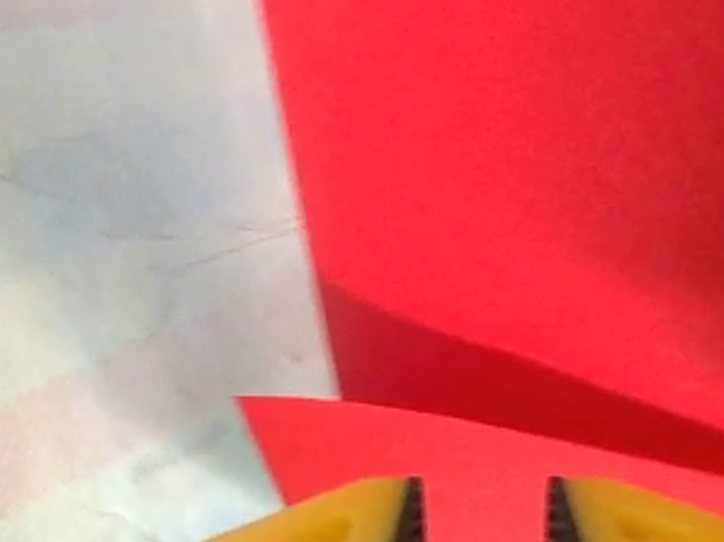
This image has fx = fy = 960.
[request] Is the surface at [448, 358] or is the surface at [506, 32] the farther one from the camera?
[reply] Measured from the camera, the farther of the surface at [448, 358] and the surface at [506, 32] is the surface at [448, 358].
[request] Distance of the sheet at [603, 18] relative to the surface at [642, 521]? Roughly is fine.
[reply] The distance separating the surface at [642, 521] and the sheet at [603, 18] is roughly 0.05 m.
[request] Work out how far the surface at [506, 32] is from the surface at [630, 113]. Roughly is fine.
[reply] Measured in 3D, the distance from the surface at [506, 32] to the surface at [630, 113] is 0.02 m.
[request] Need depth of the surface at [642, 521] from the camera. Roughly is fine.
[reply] Relative to the camera, the surface at [642, 521] sits at a depth of 0.08 m.
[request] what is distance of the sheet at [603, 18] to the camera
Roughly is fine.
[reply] Measured from the camera, the sheet at [603, 18] is 0.10 m away.
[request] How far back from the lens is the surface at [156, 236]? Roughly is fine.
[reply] From the viewpoint of this photo, the surface at [156, 236] is 0.21 m away.
